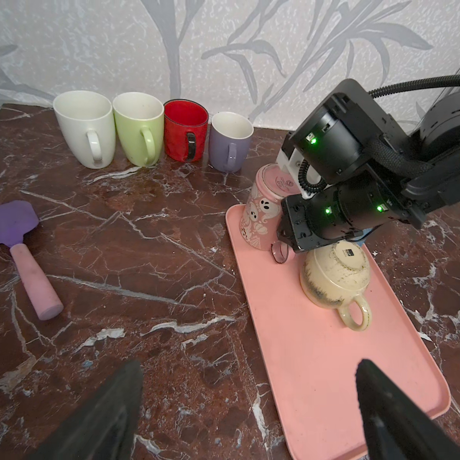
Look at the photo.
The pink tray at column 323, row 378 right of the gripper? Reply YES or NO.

YES.

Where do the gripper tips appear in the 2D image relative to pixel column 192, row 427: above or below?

In the 2D image, the gripper tips are above pixel column 192, row 427.

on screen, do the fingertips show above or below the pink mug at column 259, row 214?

In the frame, the fingertips are below the pink mug at column 259, row 214.

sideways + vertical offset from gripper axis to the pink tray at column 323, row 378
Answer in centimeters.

Shift 10.2 centimeters to the right and 24.4 centimeters down.

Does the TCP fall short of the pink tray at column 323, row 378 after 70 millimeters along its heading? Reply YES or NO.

YES.

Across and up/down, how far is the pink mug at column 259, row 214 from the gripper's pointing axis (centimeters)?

In gripper coordinates, pointing the fingers straight at the pink mug at column 259, row 214 calls for a shift of 1.7 centimeters to the right and 7.5 centimeters down.

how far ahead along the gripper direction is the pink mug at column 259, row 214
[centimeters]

Roughly 30.8 centimeters ahead of the tips.

